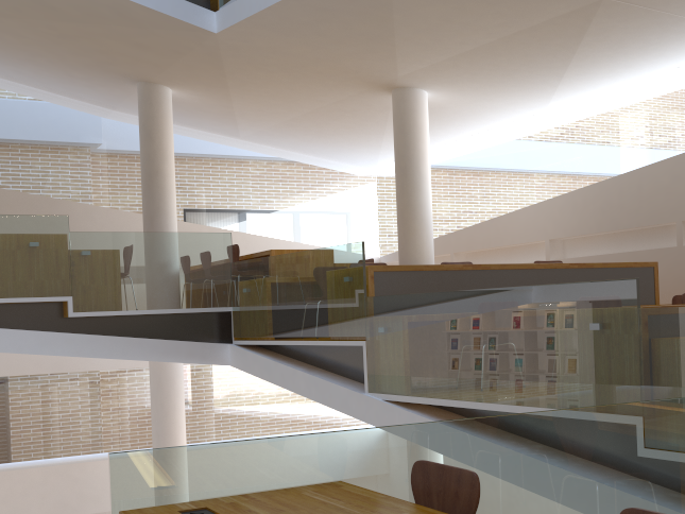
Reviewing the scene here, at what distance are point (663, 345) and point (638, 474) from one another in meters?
1.39

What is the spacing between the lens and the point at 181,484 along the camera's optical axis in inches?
121

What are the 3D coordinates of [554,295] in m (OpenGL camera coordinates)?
(1.30, -0.24, -5.69)

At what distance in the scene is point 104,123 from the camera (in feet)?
46.2

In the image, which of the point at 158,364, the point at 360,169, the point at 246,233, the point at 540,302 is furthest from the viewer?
the point at 360,169

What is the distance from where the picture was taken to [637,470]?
12.3ft

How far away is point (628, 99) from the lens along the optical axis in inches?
417

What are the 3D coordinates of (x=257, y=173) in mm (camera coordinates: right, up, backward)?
(-1331, 1306, -15065)

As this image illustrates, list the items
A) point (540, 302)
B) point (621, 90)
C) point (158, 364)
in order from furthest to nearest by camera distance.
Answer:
point (158, 364) → point (621, 90) → point (540, 302)

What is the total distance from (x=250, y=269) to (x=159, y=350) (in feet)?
3.97

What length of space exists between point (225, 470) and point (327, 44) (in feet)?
24.1

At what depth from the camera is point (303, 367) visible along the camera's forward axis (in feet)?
28.2

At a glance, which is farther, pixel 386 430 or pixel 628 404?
pixel 628 404

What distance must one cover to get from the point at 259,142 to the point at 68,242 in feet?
20.7

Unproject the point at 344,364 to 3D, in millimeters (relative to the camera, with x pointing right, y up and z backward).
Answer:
(19, -953, -8289)

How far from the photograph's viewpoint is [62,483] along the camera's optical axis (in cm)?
1317

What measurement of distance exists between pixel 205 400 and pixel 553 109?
6.77 m

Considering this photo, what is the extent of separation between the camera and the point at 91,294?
9.15 m

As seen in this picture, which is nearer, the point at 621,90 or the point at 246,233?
the point at 621,90

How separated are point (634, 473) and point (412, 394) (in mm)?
3320

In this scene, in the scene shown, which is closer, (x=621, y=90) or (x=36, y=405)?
(x=621, y=90)

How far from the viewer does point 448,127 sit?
42.3 ft

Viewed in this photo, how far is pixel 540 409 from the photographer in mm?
5786
